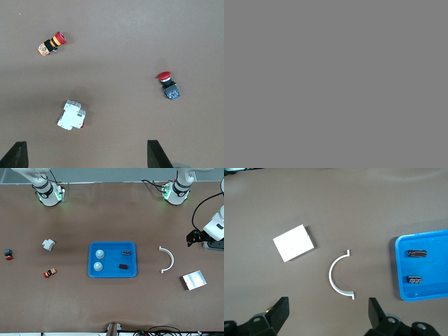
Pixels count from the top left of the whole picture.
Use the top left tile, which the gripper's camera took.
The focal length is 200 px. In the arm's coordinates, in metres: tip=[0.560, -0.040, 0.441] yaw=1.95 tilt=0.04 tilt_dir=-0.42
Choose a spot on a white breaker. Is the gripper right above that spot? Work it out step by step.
White breaker: pixel (72, 115)
Spot straight below the gripper: (99, 69)
Gap right in the image ≈ -0.078 m
Gap up in the image ≈ -0.129 m
Image right, in the arm's axes = (cos(yaw), sin(yaw)) = (cos(1.95), sin(1.95)) = (-0.370, 0.929)
Image up, in the arm's axes = (-sin(yaw), cos(yaw)) = (-0.929, -0.370)
Move = gap right · image right + gap up · image up = -0.078 · (-0.370, 0.929) + (-0.129) · (-0.929, -0.370) = (0.149, -0.025) m
New position = tip + move = (0.560, -0.040) + (0.149, -0.025) = (0.709, -0.065) m
Distance to move = √(0.149² + (-0.025)²) = 0.151 m
Lined up (within 0.02 m)? 0.151 ≥ 0.02, so no
